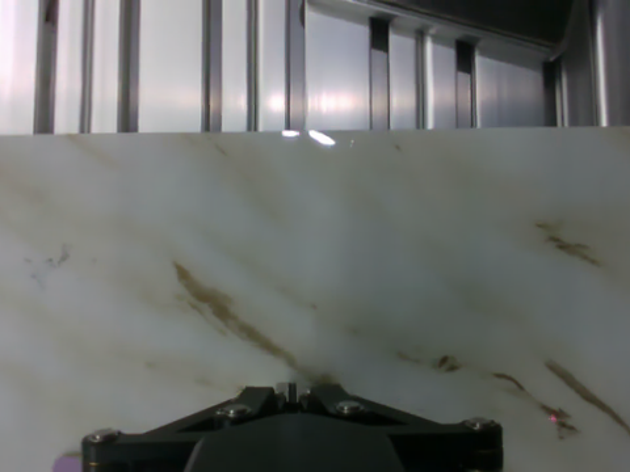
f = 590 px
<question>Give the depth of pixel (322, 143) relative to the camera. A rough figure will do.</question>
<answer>around 11 in</answer>
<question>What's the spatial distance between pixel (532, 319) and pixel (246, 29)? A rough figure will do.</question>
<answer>around 8 in</answer>
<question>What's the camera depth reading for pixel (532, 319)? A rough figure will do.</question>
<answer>around 11 in</answer>
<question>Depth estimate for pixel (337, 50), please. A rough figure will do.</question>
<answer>around 11 in</answer>
